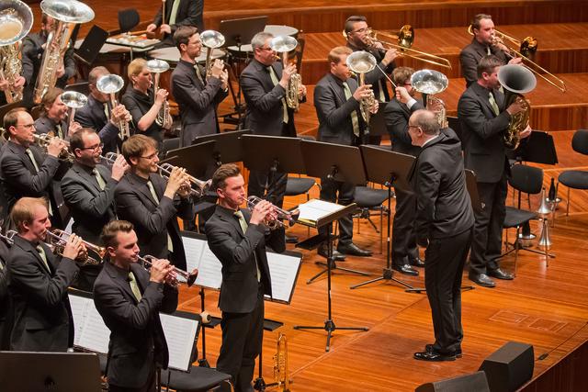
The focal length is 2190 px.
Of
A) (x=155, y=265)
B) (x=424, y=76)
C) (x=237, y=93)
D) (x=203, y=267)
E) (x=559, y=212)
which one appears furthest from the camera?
(x=237, y=93)

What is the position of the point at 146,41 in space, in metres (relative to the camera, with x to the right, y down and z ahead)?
(-1.31, -1.37, 19.41)

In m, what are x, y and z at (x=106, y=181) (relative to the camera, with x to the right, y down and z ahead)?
(-1.07, -0.08, 12.46)

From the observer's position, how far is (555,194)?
57.1ft

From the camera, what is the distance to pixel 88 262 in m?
11.2

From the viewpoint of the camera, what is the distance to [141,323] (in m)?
9.86

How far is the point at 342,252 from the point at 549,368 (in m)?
5.40

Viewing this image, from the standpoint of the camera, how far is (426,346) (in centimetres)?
1320

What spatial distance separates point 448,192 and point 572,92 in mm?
9756

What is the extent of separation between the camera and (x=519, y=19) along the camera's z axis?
81.8 feet

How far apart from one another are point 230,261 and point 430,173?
5.99 ft

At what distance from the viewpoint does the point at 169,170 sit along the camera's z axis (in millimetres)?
13023

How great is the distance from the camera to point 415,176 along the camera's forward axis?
12891mm

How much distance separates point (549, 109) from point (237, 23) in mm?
3616

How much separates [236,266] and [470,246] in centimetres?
341

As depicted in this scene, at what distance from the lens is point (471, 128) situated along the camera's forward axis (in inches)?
592

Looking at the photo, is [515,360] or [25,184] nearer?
[515,360]

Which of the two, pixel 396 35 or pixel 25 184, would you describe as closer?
pixel 25 184

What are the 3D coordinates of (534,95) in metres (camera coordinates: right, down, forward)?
(2.40, -1.00, 21.92)

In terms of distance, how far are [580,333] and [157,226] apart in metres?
3.12

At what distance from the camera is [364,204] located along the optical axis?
15953mm

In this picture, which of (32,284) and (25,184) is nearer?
(32,284)

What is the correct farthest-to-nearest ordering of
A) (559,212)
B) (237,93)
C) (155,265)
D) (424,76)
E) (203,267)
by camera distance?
(237,93)
(559,212)
(424,76)
(203,267)
(155,265)
